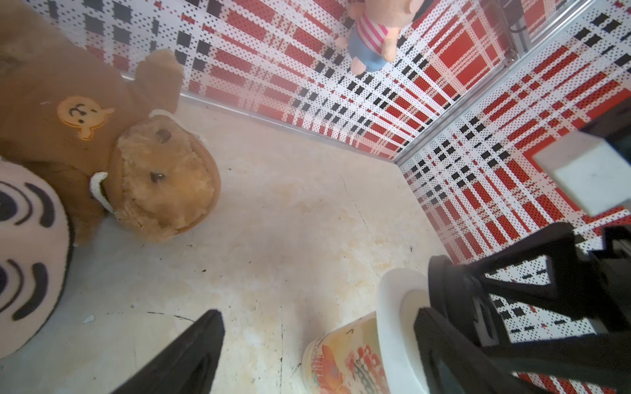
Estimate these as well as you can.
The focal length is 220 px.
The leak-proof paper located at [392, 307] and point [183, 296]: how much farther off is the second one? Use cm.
6.8 cm
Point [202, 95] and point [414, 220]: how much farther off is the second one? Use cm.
25.4 cm
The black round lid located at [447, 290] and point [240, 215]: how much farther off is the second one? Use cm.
19.0 cm
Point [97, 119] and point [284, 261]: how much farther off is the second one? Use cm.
13.4 cm
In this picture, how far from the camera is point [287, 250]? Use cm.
35.6 cm
